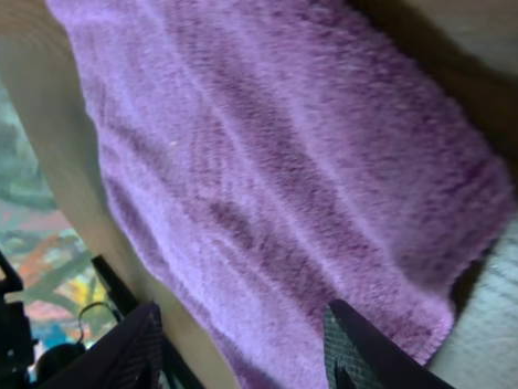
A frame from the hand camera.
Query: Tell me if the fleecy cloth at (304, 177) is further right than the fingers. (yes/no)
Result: Yes
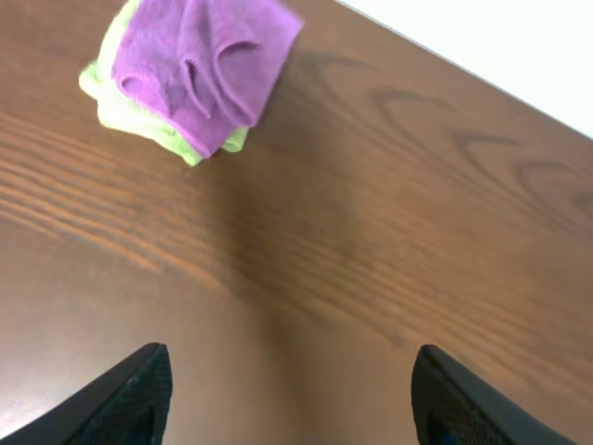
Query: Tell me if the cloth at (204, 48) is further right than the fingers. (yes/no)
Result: No
